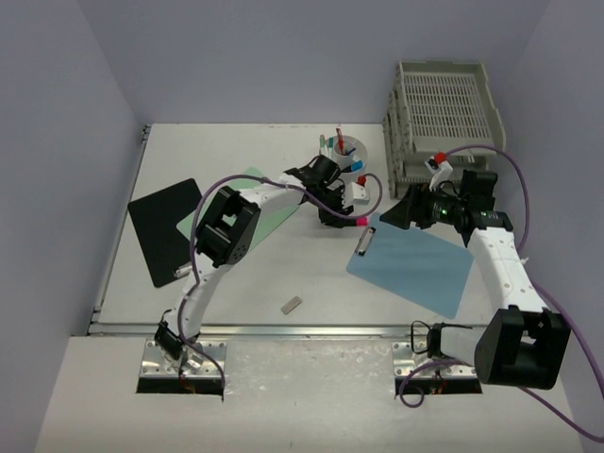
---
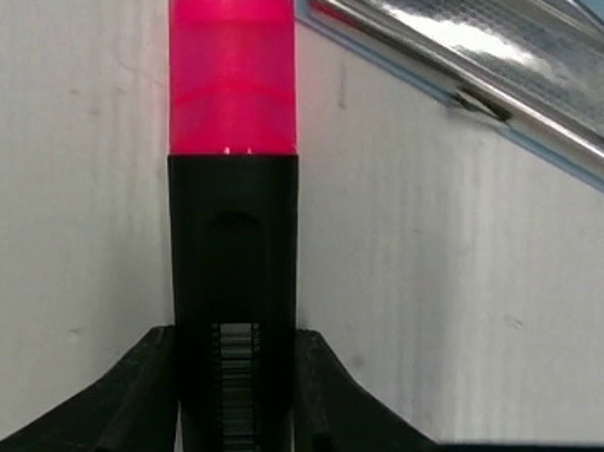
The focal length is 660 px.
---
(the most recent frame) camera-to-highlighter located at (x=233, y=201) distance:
12.9 cm
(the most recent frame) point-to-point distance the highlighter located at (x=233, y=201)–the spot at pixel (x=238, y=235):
0.7 cm
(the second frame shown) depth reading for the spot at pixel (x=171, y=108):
13.3 cm
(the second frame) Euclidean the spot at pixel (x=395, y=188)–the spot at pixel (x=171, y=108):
5.3 cm
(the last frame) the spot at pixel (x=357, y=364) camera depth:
15.1 cm
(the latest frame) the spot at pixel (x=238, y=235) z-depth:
13.0 cm
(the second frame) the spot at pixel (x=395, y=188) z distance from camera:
15.0 cm
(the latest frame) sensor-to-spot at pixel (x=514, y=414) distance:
15.5 cm
